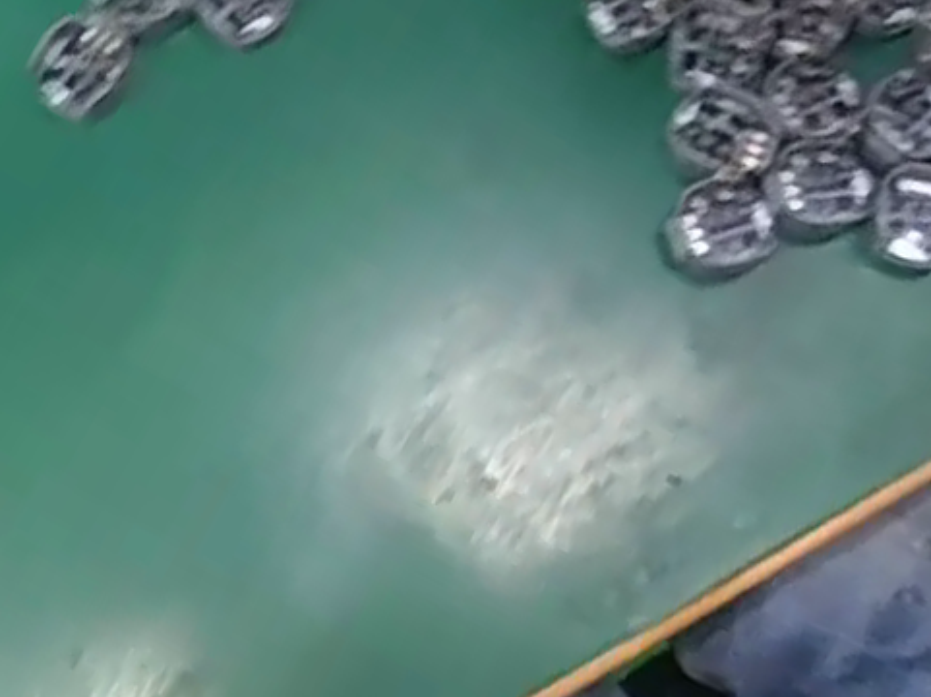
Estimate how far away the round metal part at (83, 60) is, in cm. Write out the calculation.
Edges: (82, 11), (82, 121)
True span ≈ 3.2 cm
Span in pixels = 121 − 11 = 110 px
Focal length ≈ 1270 px
Distance = focal length × true span / span in pixels = 1270 × 3.2 / 110 = 36.9 cm
